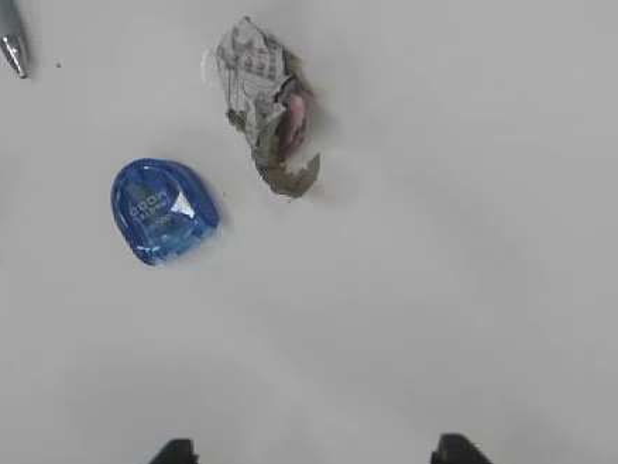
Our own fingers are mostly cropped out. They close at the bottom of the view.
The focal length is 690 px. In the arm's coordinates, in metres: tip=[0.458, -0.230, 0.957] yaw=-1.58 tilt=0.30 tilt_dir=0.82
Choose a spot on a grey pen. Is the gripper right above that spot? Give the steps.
Grey pen: pixel (4, 20)
Going straight down, the gripper lands at: (394, 286)
Gap right in the picture ~ -0.162 m
Gap up in the picture ~ 0.106 m
Picture right, in the arm's axes = (cos(yaw), sin(yaw)) = (cos(-1.58), sin(-1.58)) = (-0.009, -1.000)
Picture up, in the arm's axes = (-sin(yaw), cos(yaw)) = (1.000, -0.009)
Move = gap right * picture right + gap up * picture up = -0.162 * (-0.009, -1.000) + 0.106 * (1.000, -0.009) = (0.107, 0.161) m
New position = tip + move = (0.458, -0.230) + (0.107, 0.161) = (0.565, -0.069) m
Distance to move = sqrt(0.107**2 + 0.161**2) = 0.193 m
Lined up (within 0.02 m)? 0.193 >= 0.02, so no
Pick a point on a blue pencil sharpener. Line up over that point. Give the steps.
Blue pencil sharpener: pixel (164, 210)
Going straight down, the gripper lands at: (394, 286)
Gap right in the picture ~ -0.090 m
Gap up in the picture ~ 0.030 m
Picture right, in the arm's axes = (cos(yaw), sin(yaw)) = (cos(-1.58), sin(-1.58)) = (-0.009, -1.000)
Picture up, in the arm's axes = (-sin(yaw), cos(yaw)) = (1.000, -0.009)
Move = gap right * picture right + gap up * picture up = -0.090 * (-0.009, -1.000) + 0.030 * (1.000, -0.009) = (0.031, 0.090) m
New position = tip + move = (0.458, -0.230) + (0.031, 0.090) = (0.489, -0.140) m
Distance to move = sqrt(0.031**2 + 0.090**2) = 0.095 m
Lined up before moving (within 0.02 m)? 0.095 >= 0.02, so no
